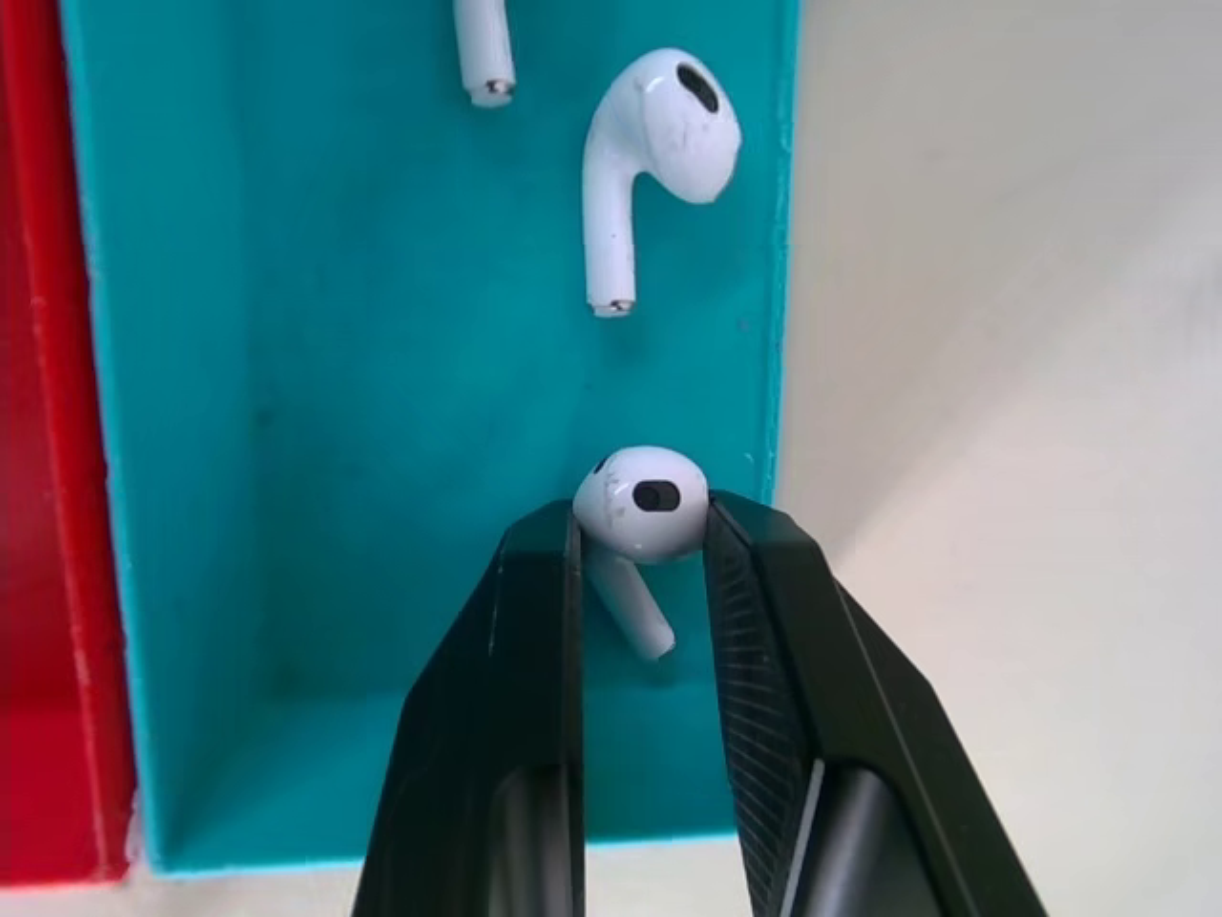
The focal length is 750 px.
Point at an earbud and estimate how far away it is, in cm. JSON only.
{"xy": [646, 507], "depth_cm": 9.3}
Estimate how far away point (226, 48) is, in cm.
9.2
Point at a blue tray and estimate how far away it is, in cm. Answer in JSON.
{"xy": [287, 629], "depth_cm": 10.6}
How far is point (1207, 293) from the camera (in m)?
0.119
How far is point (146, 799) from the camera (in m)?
0.080
